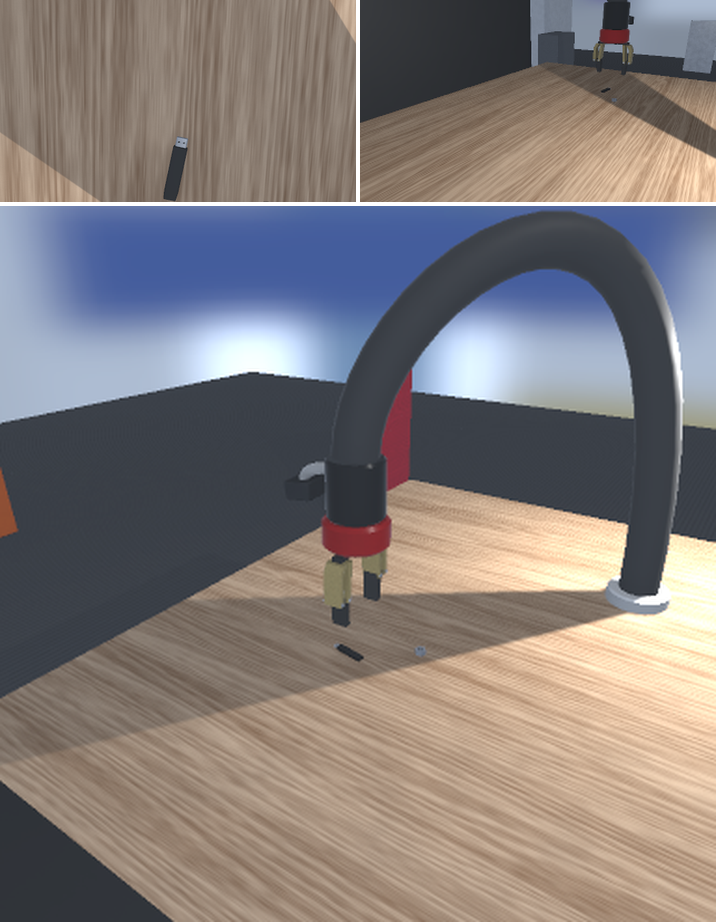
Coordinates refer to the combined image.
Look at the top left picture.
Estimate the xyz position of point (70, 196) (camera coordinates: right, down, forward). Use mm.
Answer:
(-80, 72, 218)

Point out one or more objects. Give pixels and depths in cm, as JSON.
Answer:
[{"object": "plug", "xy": [176, 169], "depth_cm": 20.0}]

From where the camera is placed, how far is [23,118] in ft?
0.704

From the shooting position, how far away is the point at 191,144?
20.3 centimetres

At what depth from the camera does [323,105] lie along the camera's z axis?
189 millimetres

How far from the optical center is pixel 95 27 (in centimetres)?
20.0

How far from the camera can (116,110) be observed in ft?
0.677

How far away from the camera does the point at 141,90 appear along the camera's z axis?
0.202 metres

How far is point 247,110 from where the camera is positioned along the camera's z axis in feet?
0.641

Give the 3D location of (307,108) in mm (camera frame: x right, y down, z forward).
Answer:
(95, 6, 190)

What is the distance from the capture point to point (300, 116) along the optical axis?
0.629 ft
